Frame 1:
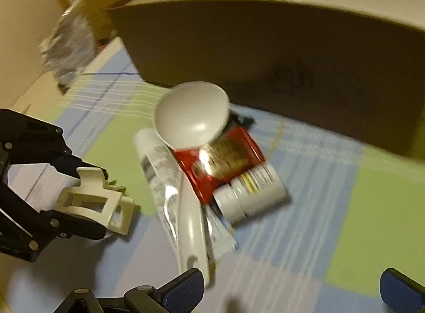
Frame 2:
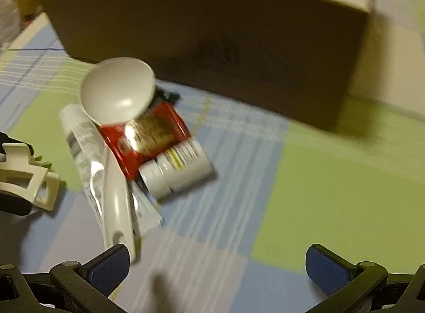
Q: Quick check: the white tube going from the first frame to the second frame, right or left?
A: Left
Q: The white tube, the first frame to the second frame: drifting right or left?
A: Left
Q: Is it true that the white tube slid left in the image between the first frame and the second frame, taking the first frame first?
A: Yes
